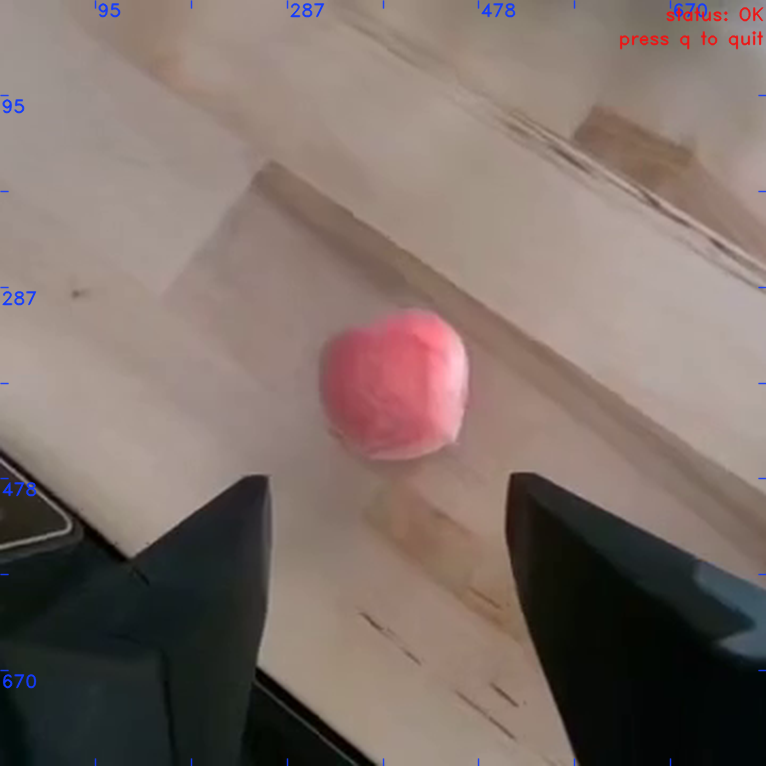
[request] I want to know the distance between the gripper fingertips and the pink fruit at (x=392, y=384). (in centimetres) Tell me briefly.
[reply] 3 centimeters, roughly.
